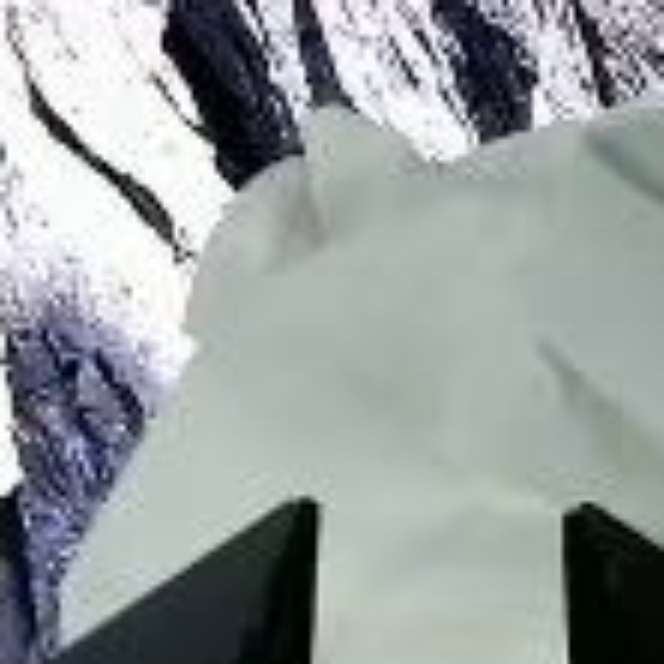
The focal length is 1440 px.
is pixel (110, 421) further away than 120 centimeters from cam
Yes or no? Answer: no
Estimate the true distance between pixel (20, 373) and pixel (158, 409). A rough figure will do. Answer: 6 centimeters
Compute the depth of pixel (122, 8) in camera coordinates. A rough figure will do. Answer: 61 centimeters
How far away does pixel (20, 373) sit from the point where this was shot? A rough figure will do. Answer: 57 centimeters
